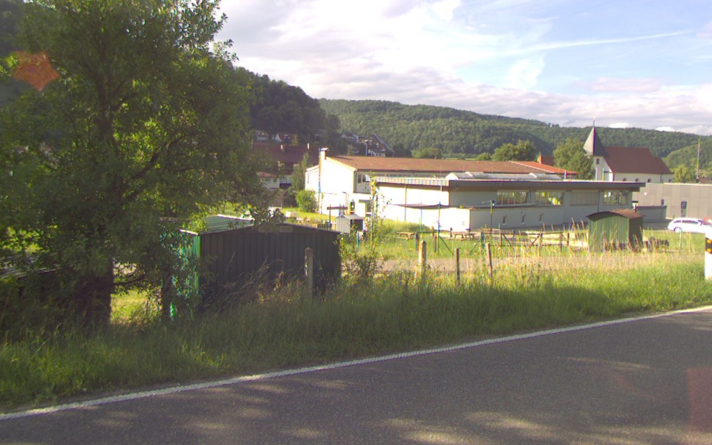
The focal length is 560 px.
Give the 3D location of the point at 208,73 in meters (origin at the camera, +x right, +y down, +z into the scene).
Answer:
(-1.67, -1.62, 6.20)

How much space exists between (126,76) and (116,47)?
35 centimetres

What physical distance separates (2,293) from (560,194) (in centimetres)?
6922

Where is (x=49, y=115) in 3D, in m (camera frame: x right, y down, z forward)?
(-3.26, -1.09, 5.65)

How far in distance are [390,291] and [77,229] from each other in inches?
155

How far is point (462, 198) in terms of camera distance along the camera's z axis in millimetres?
60482

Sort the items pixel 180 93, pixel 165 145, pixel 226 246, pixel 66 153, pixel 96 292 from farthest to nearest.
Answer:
1. pixel 226 246
2. pixel 96 292
3. pixel 165 145
4. pixel 180 93
5. pixel 66 153

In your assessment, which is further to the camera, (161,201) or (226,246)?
(226,246)

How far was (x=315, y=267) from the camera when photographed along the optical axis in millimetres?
9363

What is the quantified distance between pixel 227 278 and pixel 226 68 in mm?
2596

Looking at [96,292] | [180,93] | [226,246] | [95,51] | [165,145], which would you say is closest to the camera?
[95,51]

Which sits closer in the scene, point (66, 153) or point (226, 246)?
point (66, 153)

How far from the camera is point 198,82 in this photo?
680 cm

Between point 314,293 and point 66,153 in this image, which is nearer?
point 66,153

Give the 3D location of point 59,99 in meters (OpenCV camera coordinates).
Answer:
(-3.31, -1.32, 5.96)

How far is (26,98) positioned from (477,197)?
5815 centimetres

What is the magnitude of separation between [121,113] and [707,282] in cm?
955

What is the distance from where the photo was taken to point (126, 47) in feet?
17.9

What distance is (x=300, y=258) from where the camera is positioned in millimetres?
8865

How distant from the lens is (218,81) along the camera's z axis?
278 inches

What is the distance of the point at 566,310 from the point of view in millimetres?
7610

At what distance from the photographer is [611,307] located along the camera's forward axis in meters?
8.11

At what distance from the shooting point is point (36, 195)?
5059 millimetres
